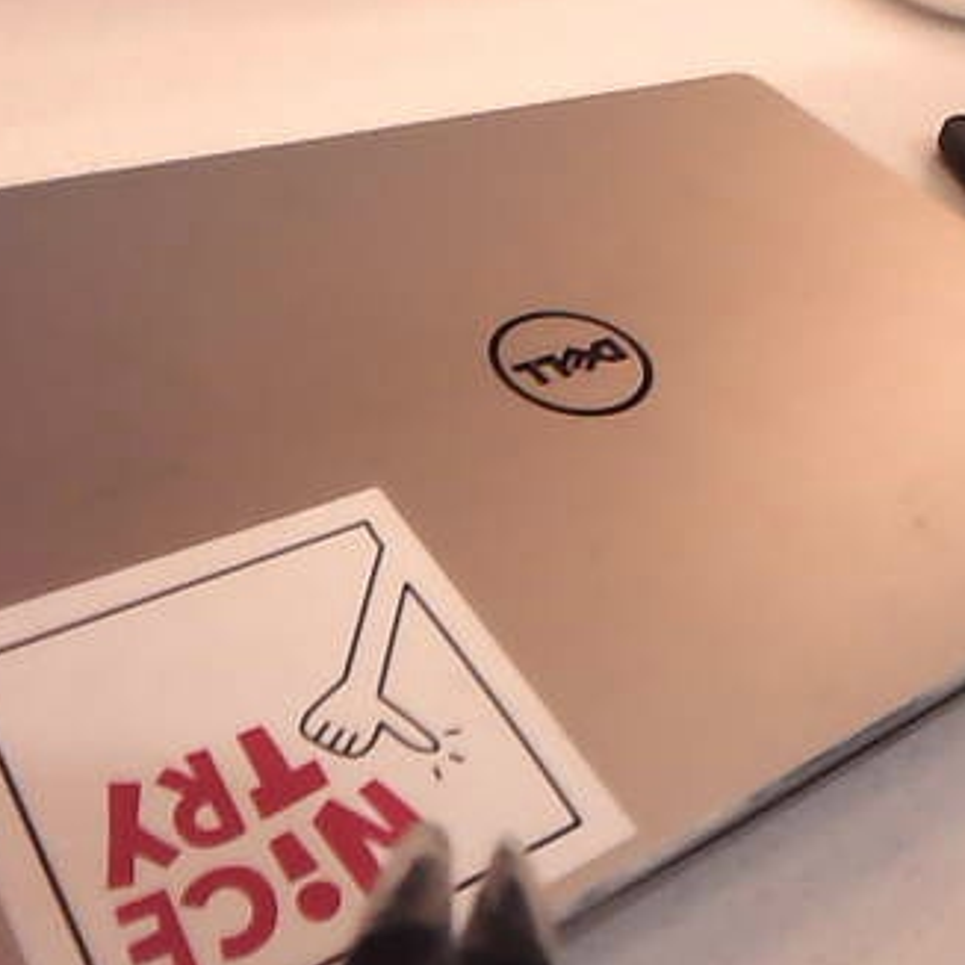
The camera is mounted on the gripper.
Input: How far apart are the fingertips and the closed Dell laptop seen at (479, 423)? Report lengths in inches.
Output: 8.0 inches
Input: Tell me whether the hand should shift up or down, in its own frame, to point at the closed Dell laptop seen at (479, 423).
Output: down
